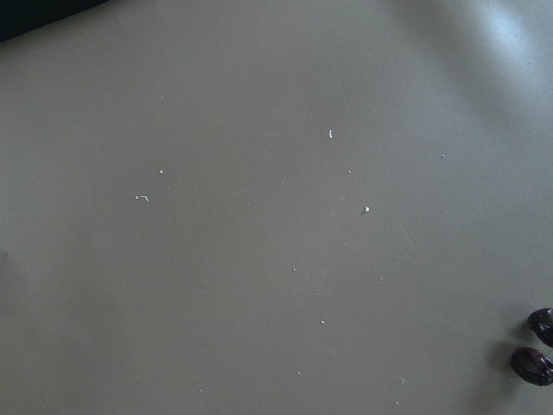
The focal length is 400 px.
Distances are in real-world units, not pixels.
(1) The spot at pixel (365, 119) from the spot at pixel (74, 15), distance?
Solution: 28.3 cm
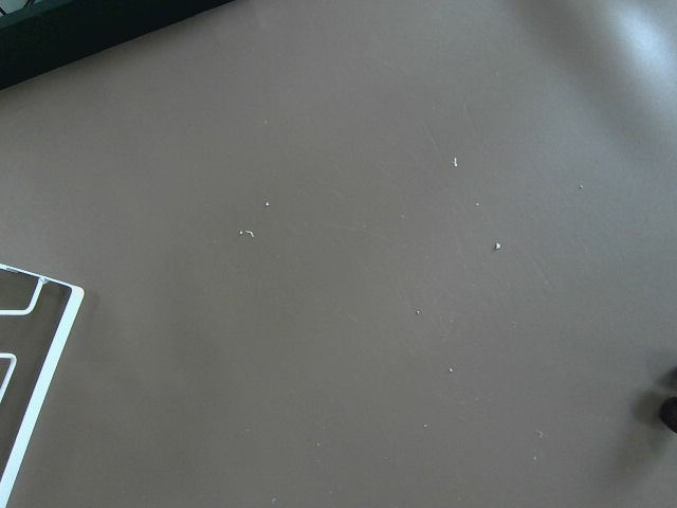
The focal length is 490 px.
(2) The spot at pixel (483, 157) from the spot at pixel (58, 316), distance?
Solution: 33.6 cm
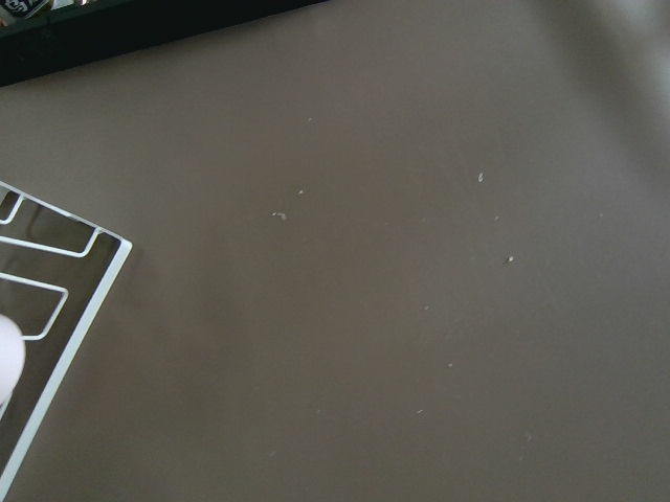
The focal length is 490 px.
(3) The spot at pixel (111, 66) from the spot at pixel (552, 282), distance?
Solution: 42.3 cm
